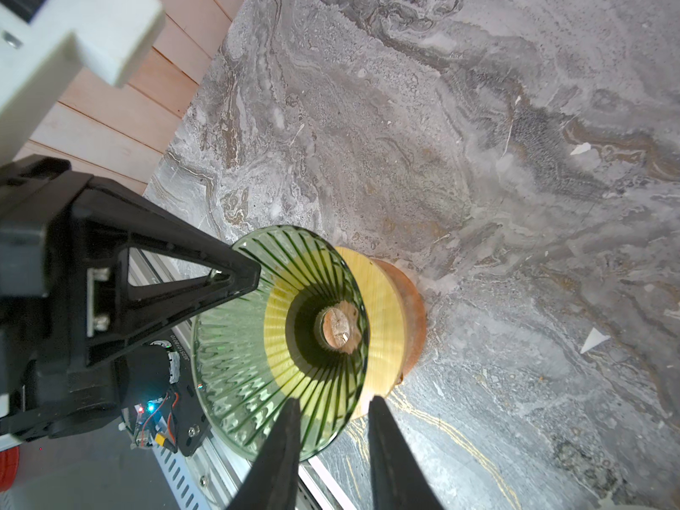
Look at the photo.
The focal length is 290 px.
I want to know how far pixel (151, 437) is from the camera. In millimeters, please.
355

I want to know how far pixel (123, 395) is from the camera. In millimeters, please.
283

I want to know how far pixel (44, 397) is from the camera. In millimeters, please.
229

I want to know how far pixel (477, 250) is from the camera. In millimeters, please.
241

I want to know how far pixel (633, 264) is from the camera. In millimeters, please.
199

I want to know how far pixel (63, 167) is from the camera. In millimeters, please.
136

